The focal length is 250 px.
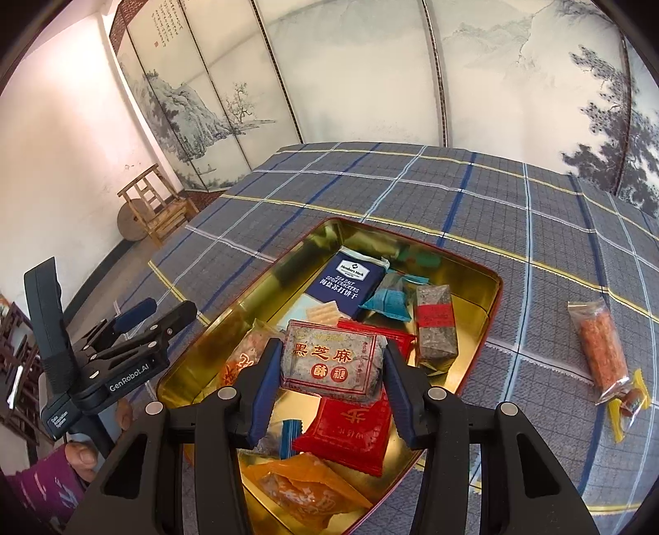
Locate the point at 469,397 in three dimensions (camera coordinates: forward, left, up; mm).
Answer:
(149, -101, -86)

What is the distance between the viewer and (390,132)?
2.003ft

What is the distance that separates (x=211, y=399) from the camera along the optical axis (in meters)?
0.07

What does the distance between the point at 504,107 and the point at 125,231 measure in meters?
3.17

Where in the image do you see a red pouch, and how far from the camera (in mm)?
[350, 424], 146 mm

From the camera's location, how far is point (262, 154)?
1015mm

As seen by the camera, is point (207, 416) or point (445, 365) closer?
point (207, 416)

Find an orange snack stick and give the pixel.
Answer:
(599, 346)

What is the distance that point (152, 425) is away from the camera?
0.178 ft

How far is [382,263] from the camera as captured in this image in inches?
9.21

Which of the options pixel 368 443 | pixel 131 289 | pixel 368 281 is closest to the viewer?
pixel 368 443

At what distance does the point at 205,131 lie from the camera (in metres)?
1.09

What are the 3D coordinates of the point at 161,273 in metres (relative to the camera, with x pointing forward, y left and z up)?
(0.365, 0.290, 0.009)

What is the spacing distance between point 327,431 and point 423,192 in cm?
31.8

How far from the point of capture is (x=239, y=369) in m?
0.18

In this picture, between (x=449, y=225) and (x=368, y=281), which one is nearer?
(x=368, y=281)

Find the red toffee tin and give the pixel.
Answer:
(490, 296)

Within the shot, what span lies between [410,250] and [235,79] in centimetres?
103.6

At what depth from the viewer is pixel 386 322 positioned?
0.683ft

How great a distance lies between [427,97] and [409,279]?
21.64 inches

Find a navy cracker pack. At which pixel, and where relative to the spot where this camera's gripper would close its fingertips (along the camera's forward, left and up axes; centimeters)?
[350,282], offset (9.7, -1.7, 3.3)

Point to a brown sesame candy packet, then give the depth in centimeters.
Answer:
[332,362], 10.7 centimeters

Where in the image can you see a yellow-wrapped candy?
[630,405]
